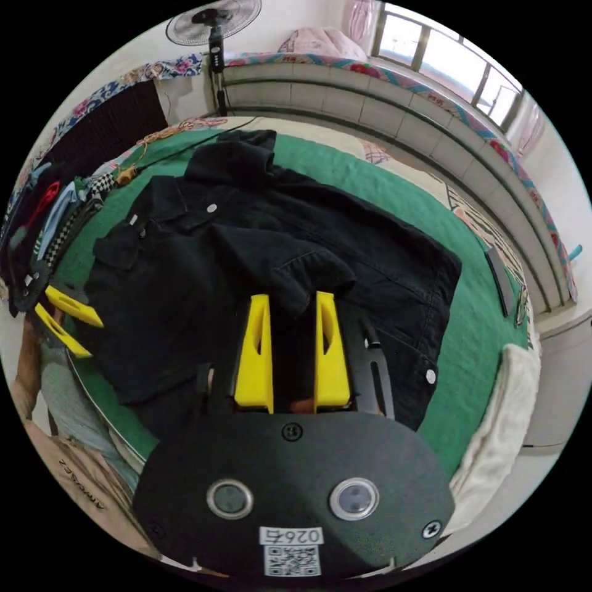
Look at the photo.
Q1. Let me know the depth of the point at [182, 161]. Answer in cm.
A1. It's roughly 39.7 cm from the lens.

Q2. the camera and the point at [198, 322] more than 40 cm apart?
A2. No.

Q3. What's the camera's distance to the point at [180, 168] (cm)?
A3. It's 38.3 cm away.

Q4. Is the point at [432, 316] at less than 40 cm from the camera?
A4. Yes.

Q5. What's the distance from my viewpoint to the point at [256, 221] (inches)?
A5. Maybe 11.9 in.

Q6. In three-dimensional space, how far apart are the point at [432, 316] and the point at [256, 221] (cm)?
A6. Best guess: 36.6 cm.

